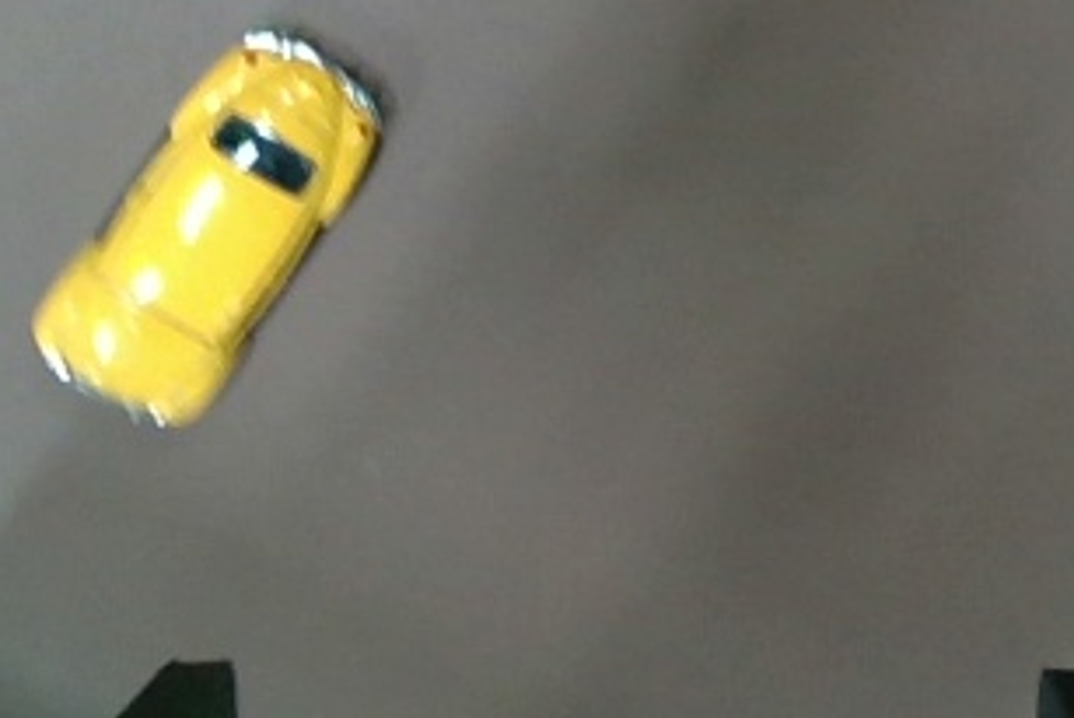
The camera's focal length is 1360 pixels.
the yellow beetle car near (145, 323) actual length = 104 mm
